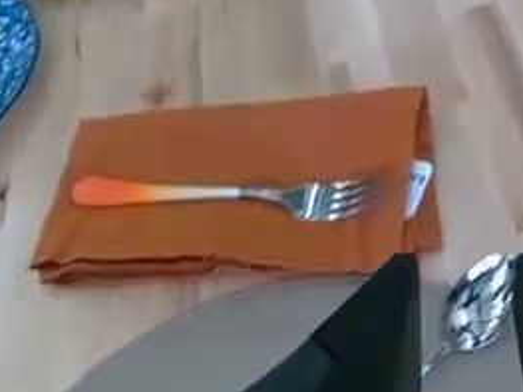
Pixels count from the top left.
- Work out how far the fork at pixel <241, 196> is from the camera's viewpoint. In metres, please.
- I'd estimate 0.39m.
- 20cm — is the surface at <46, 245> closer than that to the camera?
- no
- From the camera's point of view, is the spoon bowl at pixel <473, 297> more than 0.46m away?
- no
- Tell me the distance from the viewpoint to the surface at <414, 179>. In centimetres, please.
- The depth is 36cm.
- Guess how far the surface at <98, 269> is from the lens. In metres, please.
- Somewhere near 0.40m.
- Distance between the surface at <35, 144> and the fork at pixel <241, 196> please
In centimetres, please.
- It's about 17cm.
